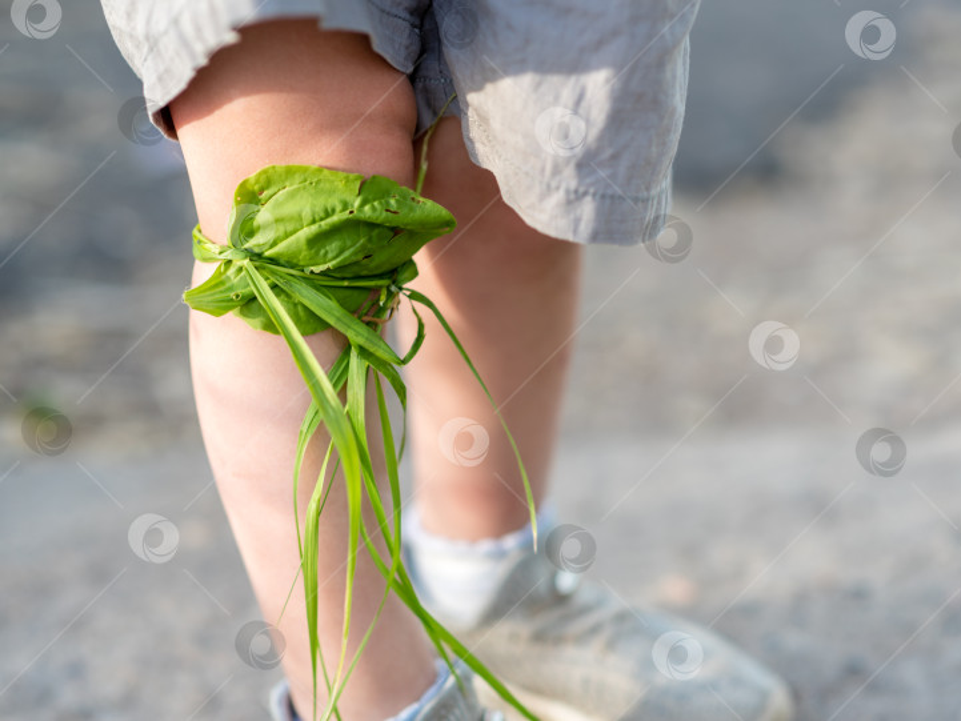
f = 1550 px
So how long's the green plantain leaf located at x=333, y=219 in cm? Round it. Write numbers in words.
eight centimetres
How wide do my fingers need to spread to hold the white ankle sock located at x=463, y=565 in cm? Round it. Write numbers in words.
six centimetres
